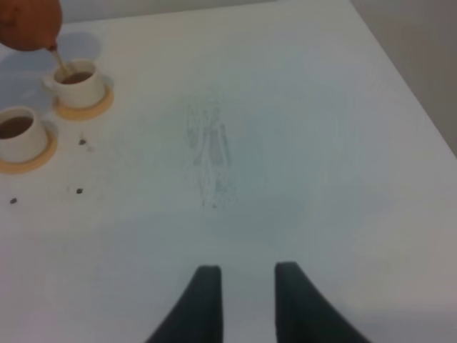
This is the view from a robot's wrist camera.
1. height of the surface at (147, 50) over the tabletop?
0 mm
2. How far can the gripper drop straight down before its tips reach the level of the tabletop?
232 mm
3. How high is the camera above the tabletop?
343 mm
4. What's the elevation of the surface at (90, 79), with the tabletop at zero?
44 mm
